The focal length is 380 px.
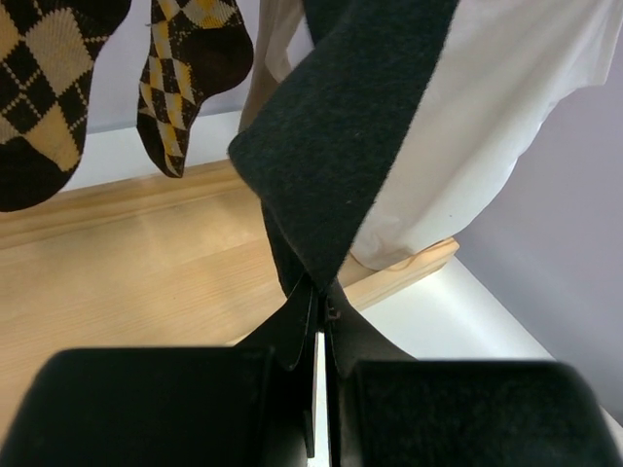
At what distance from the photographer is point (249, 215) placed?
49.1 cm

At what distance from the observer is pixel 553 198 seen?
47.4 cm

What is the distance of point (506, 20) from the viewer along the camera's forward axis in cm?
30.2

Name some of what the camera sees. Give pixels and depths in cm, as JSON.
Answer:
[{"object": "dark sock", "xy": [341, 146], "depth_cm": 12.8}]

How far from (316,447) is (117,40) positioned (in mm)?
526

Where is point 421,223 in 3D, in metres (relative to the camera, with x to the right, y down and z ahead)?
(0.112, -0.012, 0.408)

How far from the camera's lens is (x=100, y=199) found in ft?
1.32

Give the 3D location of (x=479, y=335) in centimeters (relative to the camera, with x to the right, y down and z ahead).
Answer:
(20.2, 12.6, 47.0)

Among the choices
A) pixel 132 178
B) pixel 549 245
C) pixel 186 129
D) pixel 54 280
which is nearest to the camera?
pixel 186 129

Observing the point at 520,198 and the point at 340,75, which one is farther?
the point at 520,198

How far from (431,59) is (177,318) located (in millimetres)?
346

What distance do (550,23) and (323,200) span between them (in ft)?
0.86

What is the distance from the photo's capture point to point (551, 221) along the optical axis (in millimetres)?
481

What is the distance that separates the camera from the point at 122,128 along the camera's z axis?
540 mm

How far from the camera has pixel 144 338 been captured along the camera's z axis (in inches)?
14.08

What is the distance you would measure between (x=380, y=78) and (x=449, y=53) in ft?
0.93

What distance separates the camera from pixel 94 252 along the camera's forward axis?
1.311 feet

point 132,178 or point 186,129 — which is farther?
point 132,178
